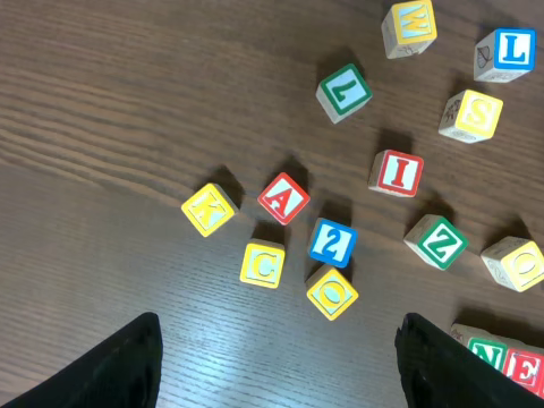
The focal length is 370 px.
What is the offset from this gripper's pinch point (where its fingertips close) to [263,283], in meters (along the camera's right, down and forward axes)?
(-0.007, 0.026, 0.182)

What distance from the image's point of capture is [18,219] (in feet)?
1.020

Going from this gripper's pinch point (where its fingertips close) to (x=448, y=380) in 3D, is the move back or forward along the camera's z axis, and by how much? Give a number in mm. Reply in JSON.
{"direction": "back", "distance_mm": 27}

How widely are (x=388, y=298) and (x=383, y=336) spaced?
3.2cm

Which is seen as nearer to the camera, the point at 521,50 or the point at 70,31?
the point at 521,50

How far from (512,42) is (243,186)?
0.762 feet

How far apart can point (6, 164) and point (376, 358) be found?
35.2cm

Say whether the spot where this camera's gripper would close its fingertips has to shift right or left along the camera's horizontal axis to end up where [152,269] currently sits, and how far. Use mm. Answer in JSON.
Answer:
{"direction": "left", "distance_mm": 100}

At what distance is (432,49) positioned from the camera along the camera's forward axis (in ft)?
0.986

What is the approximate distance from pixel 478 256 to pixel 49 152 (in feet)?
1.214

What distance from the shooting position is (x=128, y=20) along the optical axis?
306 millimetres

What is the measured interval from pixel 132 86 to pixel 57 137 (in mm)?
76

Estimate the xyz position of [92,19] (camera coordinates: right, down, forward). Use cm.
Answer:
(-15.0, -15.4, 30.6)

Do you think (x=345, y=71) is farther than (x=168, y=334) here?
No

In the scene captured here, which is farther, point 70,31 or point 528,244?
point 70,31

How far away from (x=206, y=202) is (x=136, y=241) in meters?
0.080

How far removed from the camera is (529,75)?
0.299m

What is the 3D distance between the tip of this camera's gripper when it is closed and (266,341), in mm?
229

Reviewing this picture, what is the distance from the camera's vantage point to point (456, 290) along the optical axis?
0.304m

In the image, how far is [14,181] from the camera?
1.018 ft

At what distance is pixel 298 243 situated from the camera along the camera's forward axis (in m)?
0.307

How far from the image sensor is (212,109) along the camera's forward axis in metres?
0.306

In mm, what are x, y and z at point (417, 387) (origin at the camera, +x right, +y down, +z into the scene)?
(33, 42, 84)

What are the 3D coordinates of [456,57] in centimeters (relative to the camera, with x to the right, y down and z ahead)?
(15.2, -12.1, 30.0)

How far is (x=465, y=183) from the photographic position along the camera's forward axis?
0.302 m
